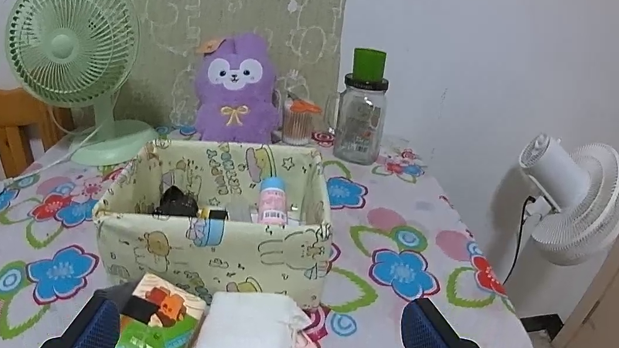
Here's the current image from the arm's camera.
### A vertical line starts at the photo's centre and slides sideways. To reach a side edge without ever crossing the pale yellow cartoon-print box seen at (205, 258), which way should it slide, left or right?
right

### Measuring each object's horizontal distance from the right edge of the image, which is farther, the purple plush or the green lid?
the purple plush

### If the image were rotated 90 degrees counterclockwise, would the purple plush be above or below the green lid?
below

### Should the camera pan right to bring the pale yellow cartoon-print box seen at (205, 258) to the centre of the shot?
no

